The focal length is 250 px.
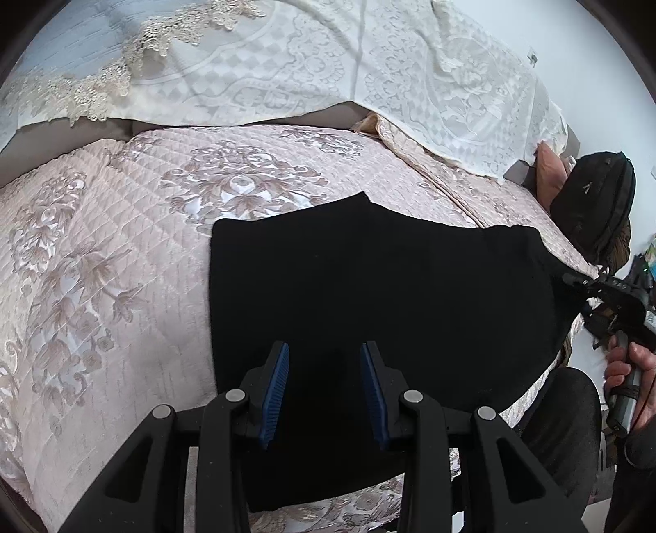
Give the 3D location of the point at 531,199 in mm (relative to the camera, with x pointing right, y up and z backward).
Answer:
(820, 327, -702)

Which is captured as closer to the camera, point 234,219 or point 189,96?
point 234,219

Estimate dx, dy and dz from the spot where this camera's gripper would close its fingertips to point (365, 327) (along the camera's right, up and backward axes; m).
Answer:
(0.028, 0.005, -0.032)

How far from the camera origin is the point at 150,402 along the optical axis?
0.339 ft

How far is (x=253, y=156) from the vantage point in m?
0.310

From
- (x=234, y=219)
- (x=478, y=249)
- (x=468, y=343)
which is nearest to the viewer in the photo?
(x=468, y=343)

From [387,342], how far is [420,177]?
34.4 centimetres

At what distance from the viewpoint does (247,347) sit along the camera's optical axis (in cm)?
13.7

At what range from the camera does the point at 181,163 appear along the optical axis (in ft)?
0.892

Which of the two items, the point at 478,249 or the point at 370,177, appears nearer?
the point at 478,249

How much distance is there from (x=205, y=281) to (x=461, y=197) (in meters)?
0.412

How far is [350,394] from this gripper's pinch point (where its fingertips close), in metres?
0.033

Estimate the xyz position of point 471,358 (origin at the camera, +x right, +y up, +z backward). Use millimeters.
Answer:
(112, -58, -161)

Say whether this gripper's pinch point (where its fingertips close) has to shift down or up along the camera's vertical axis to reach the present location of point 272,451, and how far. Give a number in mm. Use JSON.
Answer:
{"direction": "down", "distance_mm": 51}

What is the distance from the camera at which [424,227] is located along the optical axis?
0.813 feet

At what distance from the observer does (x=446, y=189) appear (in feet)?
1.233

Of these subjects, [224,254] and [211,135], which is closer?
[224,254]

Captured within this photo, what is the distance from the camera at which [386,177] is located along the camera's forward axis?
34.9cm

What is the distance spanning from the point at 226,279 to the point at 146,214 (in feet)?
0.436

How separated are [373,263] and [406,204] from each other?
0.149 metres

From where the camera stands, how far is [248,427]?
0.068 m

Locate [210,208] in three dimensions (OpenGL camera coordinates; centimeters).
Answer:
(-10.9, 7.0, -21.8)

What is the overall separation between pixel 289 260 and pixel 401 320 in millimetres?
91

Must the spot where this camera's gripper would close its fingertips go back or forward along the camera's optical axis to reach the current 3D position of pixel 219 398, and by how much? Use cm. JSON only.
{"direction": "back", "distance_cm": 5.5}

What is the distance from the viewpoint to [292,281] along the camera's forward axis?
0.172 meters

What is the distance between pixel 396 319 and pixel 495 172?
2.757ft

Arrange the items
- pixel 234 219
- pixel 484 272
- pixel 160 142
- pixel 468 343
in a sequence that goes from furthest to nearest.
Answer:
1. pixel 160 142
2. pixel 484 272
3. pixel 234 219
4. pixel 468 343
